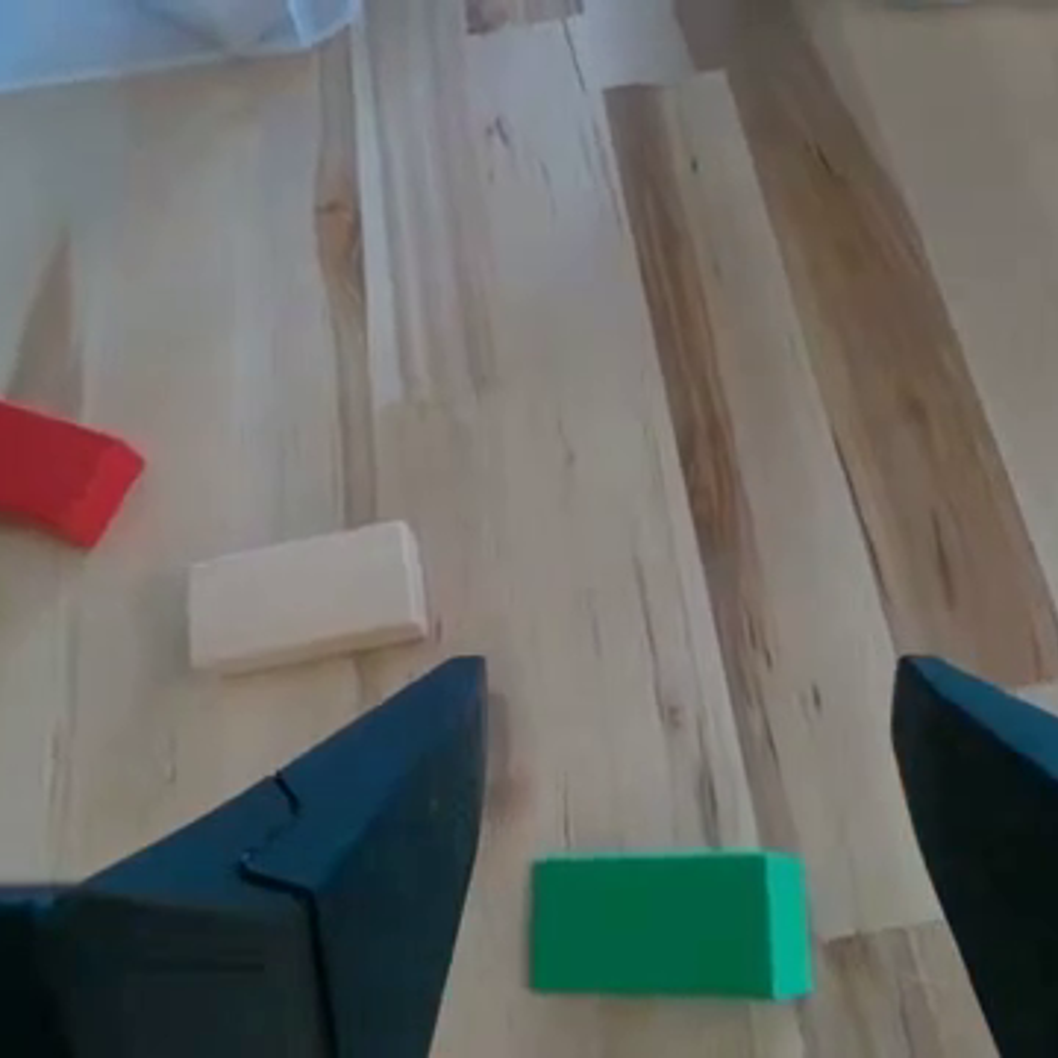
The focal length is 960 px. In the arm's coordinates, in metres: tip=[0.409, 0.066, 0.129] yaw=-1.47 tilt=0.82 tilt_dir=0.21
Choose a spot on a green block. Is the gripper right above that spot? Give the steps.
Green block: at (662, 924)
Where the gripper would land: (722, 842)
Gap right in the picture: about -0.015 m
Gap up in the picture: about -0.017 m
Picture right, in the arm's axes = (cos(yaw), sin(yaw)) = (cos(-1.47), sin(-1.47)) = (0.101, -0.995)
Picture up, in the arm's axes = (-sin(yaw), cos(yaw)) = (0.995, 0.101)
Move = gap right * picture right + gap up * picture up = -0.015 * (0.101, -0.995) + (-0.017) * (0.995, 0.101) = (-0.018, 0.013) m
Target = tip + move = (0.409, 0.066) + (-0.018, 0.013) = (0.391, 0.079) m
Length of the move = sqrt((-0.018)^2 + 0.013^2) = 0.022 m
Lined up (within 0.02 m)? 0.022 >= 0.02, so no
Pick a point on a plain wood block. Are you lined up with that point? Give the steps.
Plain wood block: at (315, 598)
Where the gripper would land: (722, 842)
Gap right in the picture: about -0.105 m
Gap up in the picture: about 0.064 m
Picture right, in the arm's axes = (cos(yaw), sin(yaw)) = (cos(-1.47), sin(-1.47)) = (0.101, -0.995)
Picture up, in the arm's axes = (-sin(yaw), cos(yaw)) = (0.995, 0.101)
Move = gap right * picture right + gap up * picture up = -0.105 * (0.101, -0.995) + 0.064 * (0.995, 0.101) = (0.053, 0.111) m
Target = tip + move = (0.409, 0.066) + (0.053, 0.111) = (0.462, 0.177) m
Length of the move = sqrt(0.053^2 + 0.111^2) = 0.123 m
Lined up (within 0.02 m)? 0.123 >= 0.02, so no
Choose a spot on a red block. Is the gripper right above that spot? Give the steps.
Red block: at (16, 459)
Where the gripper would land: (722, 842)
Gap right in the picture: about -0.201 m
Gap up in the picture: about 0.108 m
Picture right, in the arm's axes = (cos(yaw), sin(yaw)) = (cos(-1.47), sin(-1.47)) = (0.101, -0.995)
Picture up, in the arm's axes = (-sin(yaw), cos(yaw)) = (0.995, 0.101)
Move = gap right * picture right + gap up * picture up = -0.201 * (0.101, -0.995) + 0.108 * (0.995, 0.101) = (0.087, 0.211) m
Target = tip + move = (0.409, 0.066) + (0.087, 0.211) = (0.496, 0.277) m
Length of the move = sqrt(0.087^2 + 0.211^2) = 0.228 m
Lined up (within 0.02 m)? 0.228 >= 0.02, so no
